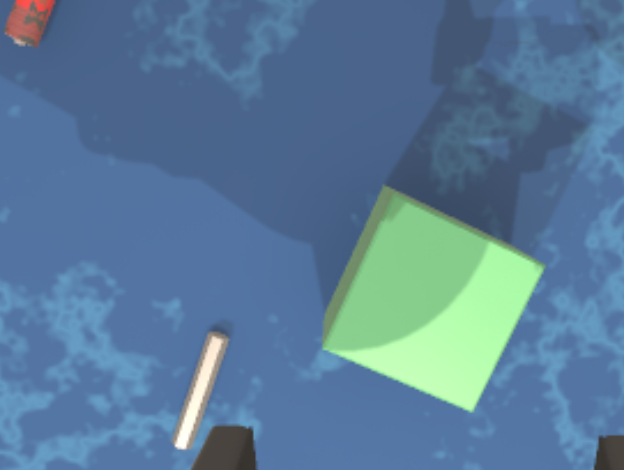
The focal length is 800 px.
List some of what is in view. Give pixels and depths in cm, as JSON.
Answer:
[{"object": "block", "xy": [429, 300], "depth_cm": 24.6}]

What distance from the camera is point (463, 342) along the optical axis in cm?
24.7

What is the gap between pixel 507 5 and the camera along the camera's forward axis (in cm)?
28.7

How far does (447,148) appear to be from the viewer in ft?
0.963

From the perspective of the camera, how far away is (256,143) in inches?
11.64

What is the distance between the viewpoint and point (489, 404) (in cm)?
30.3

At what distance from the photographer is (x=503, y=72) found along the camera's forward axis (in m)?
0.290

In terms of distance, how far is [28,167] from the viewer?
11.78 inches

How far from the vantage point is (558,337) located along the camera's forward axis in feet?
0.983

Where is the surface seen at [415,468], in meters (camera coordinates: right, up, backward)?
(0.041, -0.093, -0.307)
